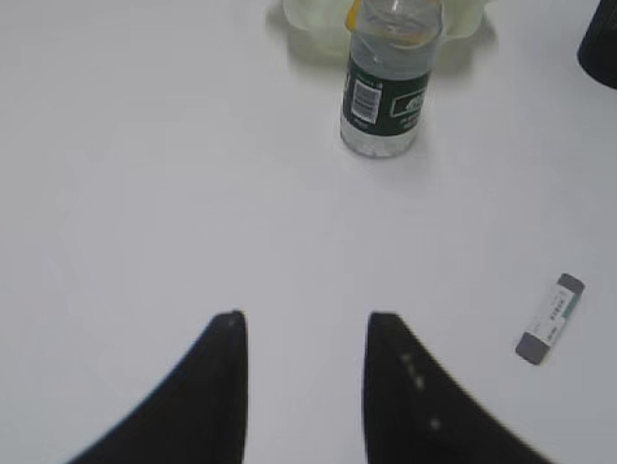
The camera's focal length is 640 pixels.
Question: Can you tell how far the bottle at [394, 43] is from the camera? [cm] Format: JSON
Answer: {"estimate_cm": 39.9}

Question: Ranking the spot at [577, 308] and the spot at [312, 147] by distance from the camera, which comes out farther? Format: JSON
Answer: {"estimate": "spot at [312, 147]"}

Question: Find the depth of the spot at [29, 168]. [cm] Format: JSON
Answer: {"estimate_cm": 45.3}

Question: Find the real distance, not the image one, between the bottle at [394, 43] and the spot at [188, 118]. [cm] Format: JSON
Answer: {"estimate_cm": 17.7}

Question: What's the camera's distance to the spot at [498, 72]? [cm] Format: JSON
Answer: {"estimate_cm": 54.8}

Question: From the camera, how far is the spot at [17, 46]? [cm] Format: JSON
Answer: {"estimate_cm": 53.5}

Question: Estimate the true distance between the spot at [577, 308] and the spot at [498, 72]. [cm] Format: JSON
Answer: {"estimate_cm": 23.1}

